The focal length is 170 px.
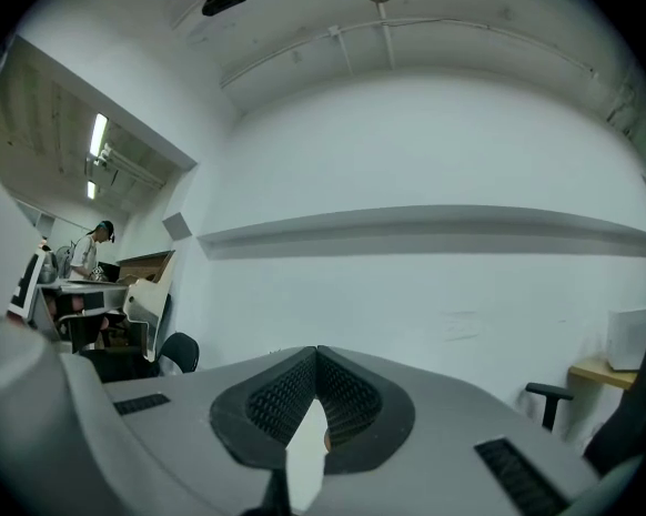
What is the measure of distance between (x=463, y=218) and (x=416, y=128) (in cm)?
53.8

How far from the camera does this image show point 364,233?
826 mm

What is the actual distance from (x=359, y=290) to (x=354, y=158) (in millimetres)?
660

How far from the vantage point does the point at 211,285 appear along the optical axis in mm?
1128

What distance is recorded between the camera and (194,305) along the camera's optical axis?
1.053 meters

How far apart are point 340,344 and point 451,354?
490 mm

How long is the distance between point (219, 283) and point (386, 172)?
127.1cm

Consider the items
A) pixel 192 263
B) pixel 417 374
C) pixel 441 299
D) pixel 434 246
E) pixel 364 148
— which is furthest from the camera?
pixel 192 263

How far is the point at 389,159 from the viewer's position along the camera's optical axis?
0.713 metres

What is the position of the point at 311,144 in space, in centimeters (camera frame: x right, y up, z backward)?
(-6.7, 70.6, -93.0)

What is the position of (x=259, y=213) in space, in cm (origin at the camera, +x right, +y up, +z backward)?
(-36.4, 25.7, -90.6)

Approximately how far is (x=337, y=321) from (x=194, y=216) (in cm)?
129.9

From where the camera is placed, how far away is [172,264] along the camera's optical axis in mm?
200

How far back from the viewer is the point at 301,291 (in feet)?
2.808

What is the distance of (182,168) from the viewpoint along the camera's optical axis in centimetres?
120.0

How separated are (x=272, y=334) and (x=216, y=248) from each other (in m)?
0.863

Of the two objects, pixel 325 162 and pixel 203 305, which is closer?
pixel 325 162

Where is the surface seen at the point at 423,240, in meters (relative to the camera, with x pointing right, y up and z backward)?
(0.469, 0.085, -0.717)

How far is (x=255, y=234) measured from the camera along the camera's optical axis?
3.396 feet

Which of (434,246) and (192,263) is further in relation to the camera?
(192,263)

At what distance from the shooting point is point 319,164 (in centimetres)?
85.3

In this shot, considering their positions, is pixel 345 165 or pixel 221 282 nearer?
pixel 345 165

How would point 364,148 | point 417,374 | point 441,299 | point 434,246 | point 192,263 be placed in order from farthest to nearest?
point 192,263
point 364,148
point 434,246
point 441,299
point 417,374
